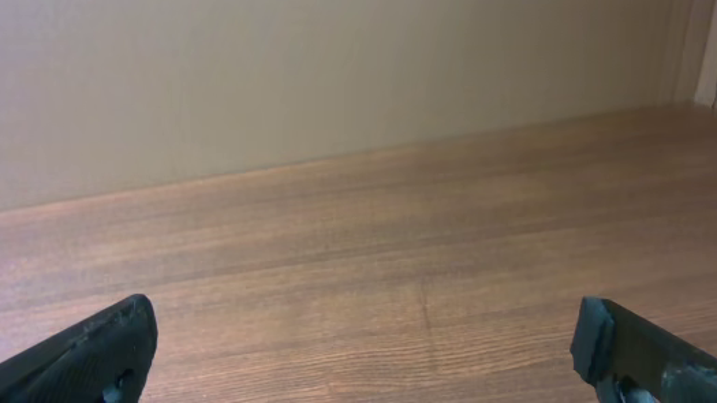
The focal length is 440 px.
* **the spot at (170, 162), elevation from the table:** 2.9 cm.
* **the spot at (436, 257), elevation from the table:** 0.0 cm.
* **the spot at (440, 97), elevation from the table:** 6.2 cm.
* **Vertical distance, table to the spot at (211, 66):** 15.1 cm.
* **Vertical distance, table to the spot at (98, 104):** 12.5 cm.
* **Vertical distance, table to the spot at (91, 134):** 8.6 cm.
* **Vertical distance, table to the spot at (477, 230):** 0.0 cm.
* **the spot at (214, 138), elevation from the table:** 5.4 cm.
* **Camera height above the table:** 26.0 cm.
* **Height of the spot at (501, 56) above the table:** 10.6 cm.
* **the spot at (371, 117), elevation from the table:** 4.7 cm.
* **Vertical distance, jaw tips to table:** 18.9 cm.
